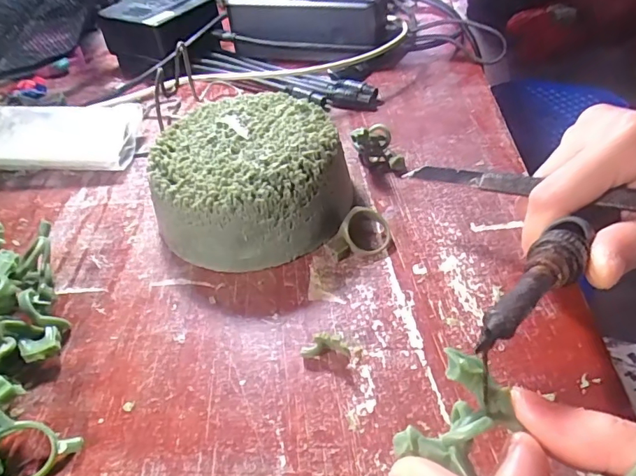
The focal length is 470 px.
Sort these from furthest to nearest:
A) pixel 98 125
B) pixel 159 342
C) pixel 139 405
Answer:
pixel 98 125
pixel 159 342
pixel 139 405

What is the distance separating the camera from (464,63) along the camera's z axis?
380 millimetres

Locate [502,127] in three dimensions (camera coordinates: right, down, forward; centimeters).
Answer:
(12.3, -7.4, 31.1)

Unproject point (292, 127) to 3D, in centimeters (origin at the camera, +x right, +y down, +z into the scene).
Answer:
(-1.3, -5.8, 24.5)

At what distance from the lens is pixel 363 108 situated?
1.115 feet

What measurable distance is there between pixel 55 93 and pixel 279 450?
36.6 centimetres

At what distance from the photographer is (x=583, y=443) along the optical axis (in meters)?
0.121

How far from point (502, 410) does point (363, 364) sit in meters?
0.072

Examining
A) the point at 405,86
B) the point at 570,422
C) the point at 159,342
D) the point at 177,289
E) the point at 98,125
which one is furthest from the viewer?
the point at 405,86

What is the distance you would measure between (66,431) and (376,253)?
0.512 feet

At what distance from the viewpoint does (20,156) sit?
0.991 feet

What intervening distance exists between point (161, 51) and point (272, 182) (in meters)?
0.225

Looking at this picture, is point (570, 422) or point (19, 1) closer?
point (570, 422)

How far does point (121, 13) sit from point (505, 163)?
0.334 m

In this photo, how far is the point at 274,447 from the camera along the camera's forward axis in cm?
17.4

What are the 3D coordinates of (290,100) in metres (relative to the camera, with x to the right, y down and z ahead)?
(-0.016, -0.080, 0.269)

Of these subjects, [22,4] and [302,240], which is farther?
[22,4]

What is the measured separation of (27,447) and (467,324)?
0.186 m

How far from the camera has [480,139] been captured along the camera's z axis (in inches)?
11.92

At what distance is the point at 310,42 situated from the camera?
1.227ft

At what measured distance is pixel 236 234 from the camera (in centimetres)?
22.5

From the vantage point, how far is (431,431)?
0.173m

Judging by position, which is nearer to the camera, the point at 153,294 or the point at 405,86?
the point at 153,294
